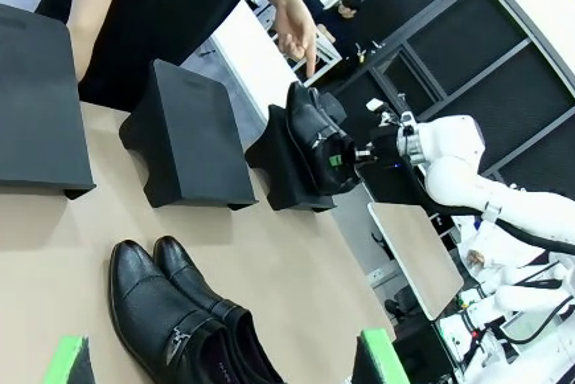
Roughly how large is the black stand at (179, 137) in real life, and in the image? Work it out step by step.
Physical size ≈ 25.0 cm
Opposite edges: (160, 61), (197, 205)
Size in the image = √((197 - 160)² + (205 - 61)²) = 149 px
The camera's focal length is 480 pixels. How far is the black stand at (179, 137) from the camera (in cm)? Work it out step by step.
Distance = focal length · physical size / size in the image = 480 · 25.0 / 149 = 80.5 cm
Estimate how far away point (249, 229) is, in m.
0.928
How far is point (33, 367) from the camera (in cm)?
44.9
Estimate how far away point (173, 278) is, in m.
0.631
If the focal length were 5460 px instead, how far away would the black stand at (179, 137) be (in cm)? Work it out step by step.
Distance = focal length · physical size / size in the image = 5460 · 25.0 / 149 = 916.1 cm
